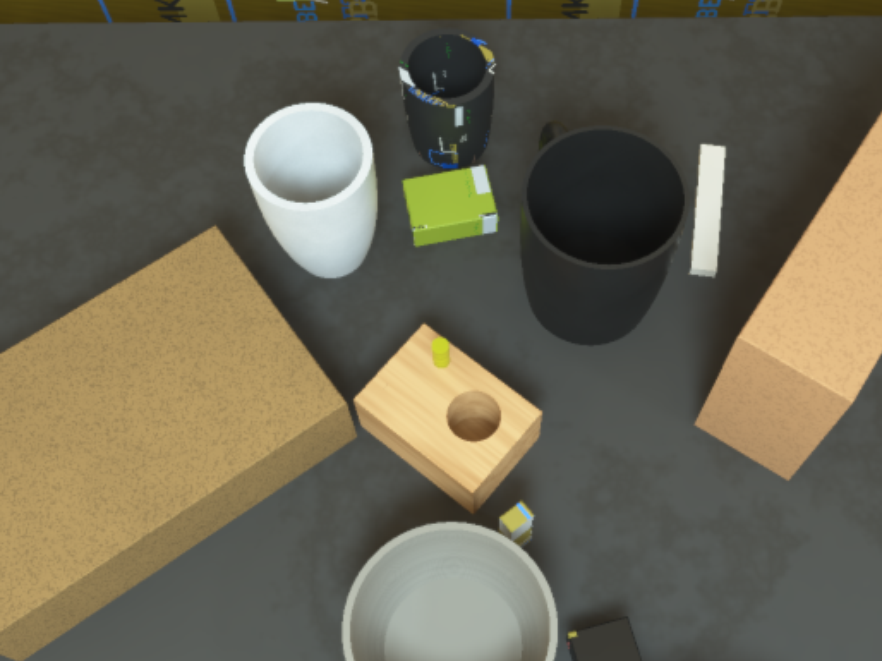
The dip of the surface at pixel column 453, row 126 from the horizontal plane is 89°.
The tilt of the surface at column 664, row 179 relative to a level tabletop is 90°.
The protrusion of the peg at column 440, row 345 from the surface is 0.019 m.
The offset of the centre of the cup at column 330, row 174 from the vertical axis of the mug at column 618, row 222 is 0.157 m.
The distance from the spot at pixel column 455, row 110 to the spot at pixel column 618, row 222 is 0.114 m.
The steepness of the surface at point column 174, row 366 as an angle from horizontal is 0°.
